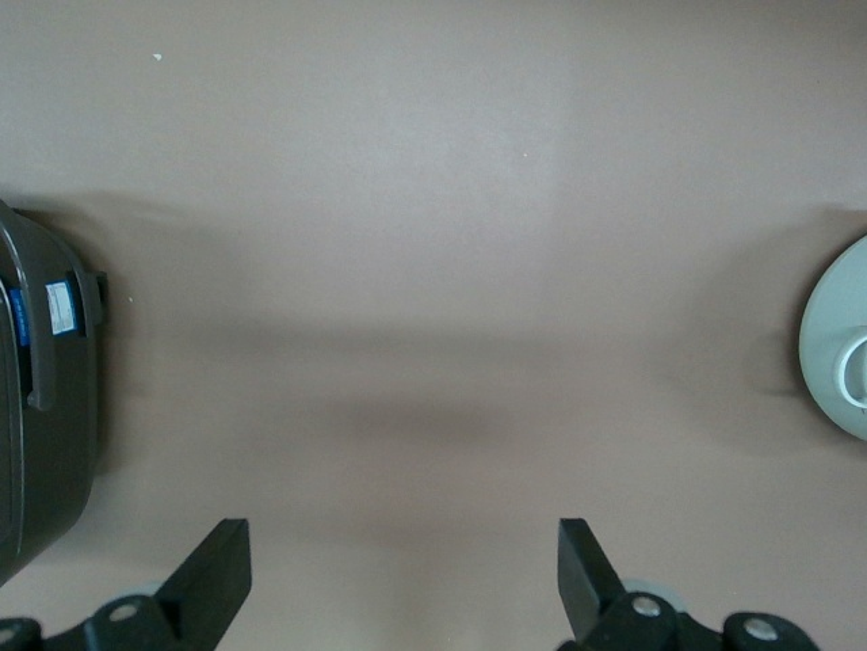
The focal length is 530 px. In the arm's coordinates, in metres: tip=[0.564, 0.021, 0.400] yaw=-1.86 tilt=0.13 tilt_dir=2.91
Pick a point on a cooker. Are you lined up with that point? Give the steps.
Cooker: at (42, 407)
Spot straight below the gripper: (425, 307)
Offset right in the image ≈ -0.320 m
Offset up in the image ≈ -0.053 m
Image right, in the arm's axes = (cos(yaw), sin(yaw)) = (cos(-1.86), sin(-1.86)) = (-0.285, -0.958)
Image up, in the arm's axes = (-sin(yaw), cos(yaw)) = (0.958, -0.285)
Move = offset right * image right + offset up * image up = -0.320 * (-0.285, -0.958) + (-0.053) * (0.958, -0.285) = (0.040, 0.322) m
Goal = tip + move = (0.564, 0.021) + (0.040, 0.322) = (0.604, 0.343) m
Length of the move = sqrt(0.040^2 + 0.322^2) = 0.324 m
Lined up (within 0.02 m)? 0.324 >= 0.02, so no
